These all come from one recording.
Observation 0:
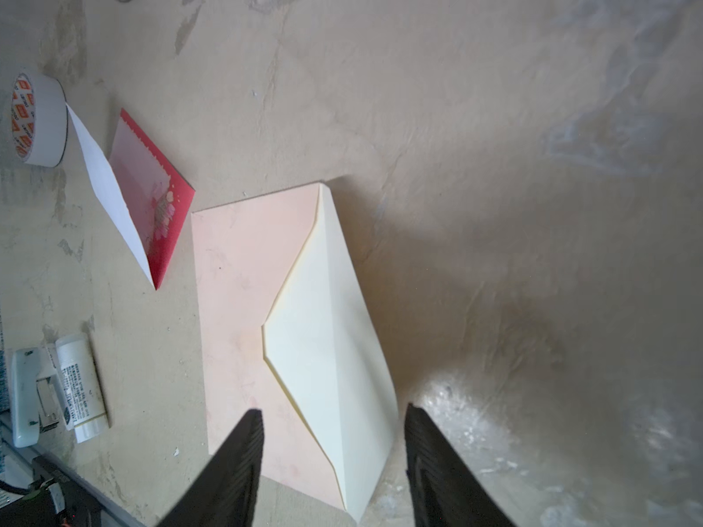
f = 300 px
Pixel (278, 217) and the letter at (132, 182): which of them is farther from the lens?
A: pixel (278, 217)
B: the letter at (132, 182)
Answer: B
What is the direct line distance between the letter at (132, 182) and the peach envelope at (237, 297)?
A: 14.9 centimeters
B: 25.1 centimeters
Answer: A
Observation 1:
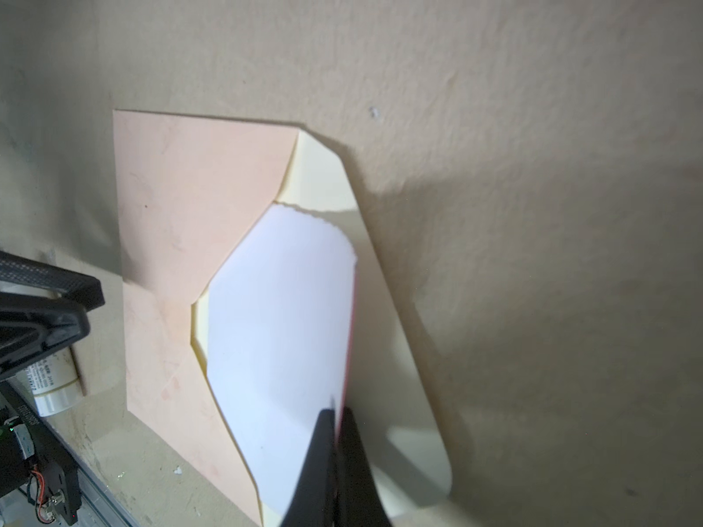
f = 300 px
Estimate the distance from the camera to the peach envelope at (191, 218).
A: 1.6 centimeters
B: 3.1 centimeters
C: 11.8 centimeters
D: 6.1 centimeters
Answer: C
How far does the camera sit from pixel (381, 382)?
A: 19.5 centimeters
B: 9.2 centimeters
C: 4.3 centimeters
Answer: B
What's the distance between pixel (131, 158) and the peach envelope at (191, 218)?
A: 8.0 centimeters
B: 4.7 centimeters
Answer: B
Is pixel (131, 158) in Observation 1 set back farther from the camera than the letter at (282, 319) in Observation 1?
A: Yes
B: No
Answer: A
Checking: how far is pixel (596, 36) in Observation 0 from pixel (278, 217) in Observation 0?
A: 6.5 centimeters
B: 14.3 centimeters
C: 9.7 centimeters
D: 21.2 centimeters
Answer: B
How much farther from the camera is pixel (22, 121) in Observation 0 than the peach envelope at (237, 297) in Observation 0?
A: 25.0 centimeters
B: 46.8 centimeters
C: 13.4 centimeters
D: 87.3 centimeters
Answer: C
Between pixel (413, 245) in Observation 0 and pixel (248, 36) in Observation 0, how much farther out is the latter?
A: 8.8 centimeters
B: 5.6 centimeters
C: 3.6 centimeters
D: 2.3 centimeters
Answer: C
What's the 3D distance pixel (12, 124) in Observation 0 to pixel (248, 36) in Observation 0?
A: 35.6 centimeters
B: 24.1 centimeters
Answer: A
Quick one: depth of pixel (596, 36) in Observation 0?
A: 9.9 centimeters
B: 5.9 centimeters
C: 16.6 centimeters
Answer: A
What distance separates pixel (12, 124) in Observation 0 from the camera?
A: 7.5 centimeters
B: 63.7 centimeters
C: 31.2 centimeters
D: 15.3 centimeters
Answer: C
